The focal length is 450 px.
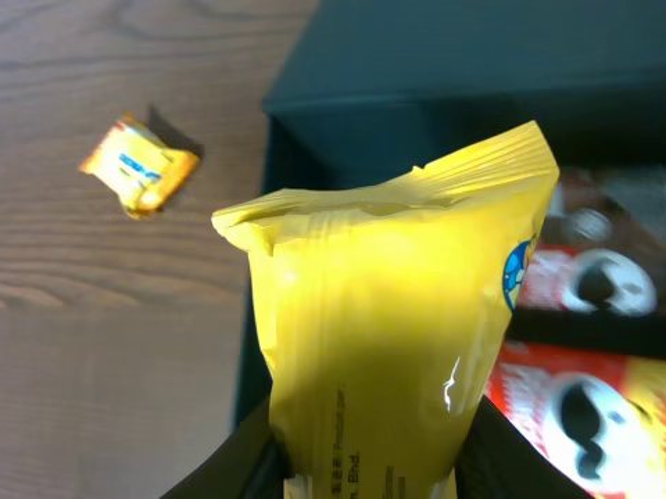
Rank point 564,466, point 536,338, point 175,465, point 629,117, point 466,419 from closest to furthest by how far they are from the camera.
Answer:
1. point 466,419
2. point 564,466
3. point 629,117
4. point 536,338
5. point 175,465

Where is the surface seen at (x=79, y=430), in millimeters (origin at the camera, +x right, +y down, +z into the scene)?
(-178, 128, 332)

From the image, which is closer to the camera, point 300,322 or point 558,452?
point 300,322

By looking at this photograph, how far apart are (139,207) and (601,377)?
303mm

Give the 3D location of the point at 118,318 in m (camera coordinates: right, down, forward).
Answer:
(-0.154, 0.050, 0.339)

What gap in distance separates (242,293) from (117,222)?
5.03 inches

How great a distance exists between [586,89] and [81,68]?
0.411m

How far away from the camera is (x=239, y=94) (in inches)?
13.37

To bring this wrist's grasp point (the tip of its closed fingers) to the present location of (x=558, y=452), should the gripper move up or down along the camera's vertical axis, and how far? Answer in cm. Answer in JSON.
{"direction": "down", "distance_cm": 4.1}

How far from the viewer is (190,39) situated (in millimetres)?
370

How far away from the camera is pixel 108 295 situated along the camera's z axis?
1.136 ft

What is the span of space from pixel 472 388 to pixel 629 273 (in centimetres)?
13.2

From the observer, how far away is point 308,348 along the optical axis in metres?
0.073

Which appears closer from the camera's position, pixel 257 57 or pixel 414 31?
pixel 414 31

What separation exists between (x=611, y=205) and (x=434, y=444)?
0.470ft

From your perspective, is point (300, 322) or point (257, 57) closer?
point (300, 322)

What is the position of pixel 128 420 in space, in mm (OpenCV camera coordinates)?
(-139, 117, 318)

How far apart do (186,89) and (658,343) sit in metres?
0.352

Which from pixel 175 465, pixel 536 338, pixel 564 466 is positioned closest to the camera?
pixel 564 466

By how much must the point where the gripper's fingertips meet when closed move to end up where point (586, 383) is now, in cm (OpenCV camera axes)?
(9.0, 1.8, 7.1)

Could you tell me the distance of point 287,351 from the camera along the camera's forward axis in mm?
74

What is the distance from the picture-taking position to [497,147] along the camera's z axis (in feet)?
0.282

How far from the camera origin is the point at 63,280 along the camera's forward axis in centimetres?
36.6

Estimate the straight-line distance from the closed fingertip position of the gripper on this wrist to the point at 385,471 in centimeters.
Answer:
2.3

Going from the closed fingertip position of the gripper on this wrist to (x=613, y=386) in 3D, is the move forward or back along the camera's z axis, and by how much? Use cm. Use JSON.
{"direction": "forward", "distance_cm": 6.8}

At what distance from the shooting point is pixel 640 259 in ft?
0.537

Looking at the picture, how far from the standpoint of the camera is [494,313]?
74mm
